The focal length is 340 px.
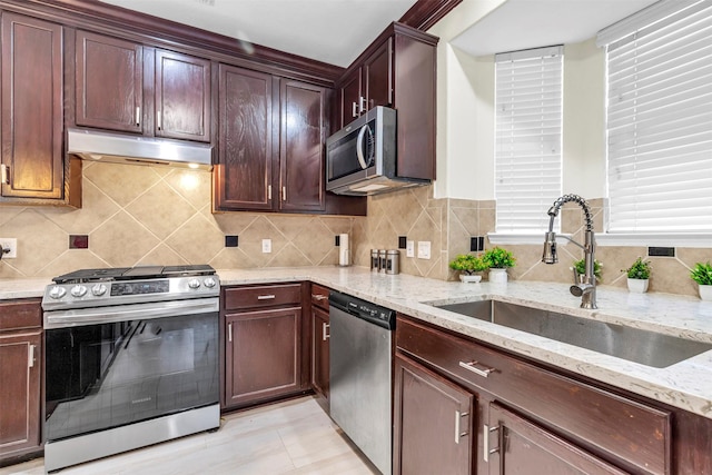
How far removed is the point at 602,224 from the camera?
5.91ft

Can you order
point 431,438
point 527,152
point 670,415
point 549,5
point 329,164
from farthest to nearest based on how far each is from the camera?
point 329,164
point 527,152
point 549,5
point 431,438
point 670,415

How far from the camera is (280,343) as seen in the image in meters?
2.31

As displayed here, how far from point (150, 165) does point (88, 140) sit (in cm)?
46

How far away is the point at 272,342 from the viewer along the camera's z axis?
228cm

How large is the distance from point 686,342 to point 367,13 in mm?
2287

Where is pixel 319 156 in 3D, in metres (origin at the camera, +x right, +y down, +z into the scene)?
(-0.30, -0.67, 2.78)

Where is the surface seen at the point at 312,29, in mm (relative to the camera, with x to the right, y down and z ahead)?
(-302, -1430, 2312)

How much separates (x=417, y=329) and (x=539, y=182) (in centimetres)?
131

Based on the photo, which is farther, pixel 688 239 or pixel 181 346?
pixel 181 346

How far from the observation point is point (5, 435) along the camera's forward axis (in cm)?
169

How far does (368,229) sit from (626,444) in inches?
90.0

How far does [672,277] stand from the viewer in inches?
61.2

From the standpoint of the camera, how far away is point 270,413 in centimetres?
225

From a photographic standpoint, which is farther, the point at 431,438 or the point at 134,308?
the point at 134,308

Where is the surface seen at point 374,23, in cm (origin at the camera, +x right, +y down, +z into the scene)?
(12, -144, 226)

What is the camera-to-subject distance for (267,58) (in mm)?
2555

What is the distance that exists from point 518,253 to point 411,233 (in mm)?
698

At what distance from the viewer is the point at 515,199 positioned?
2121 millimetres

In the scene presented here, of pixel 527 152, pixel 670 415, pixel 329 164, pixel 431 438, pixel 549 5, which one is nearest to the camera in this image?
pixel 670 415

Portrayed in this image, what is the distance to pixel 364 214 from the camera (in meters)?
2.94

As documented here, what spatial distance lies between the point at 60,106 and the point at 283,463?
2.40 metres

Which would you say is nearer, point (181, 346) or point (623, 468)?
point (623, 468)
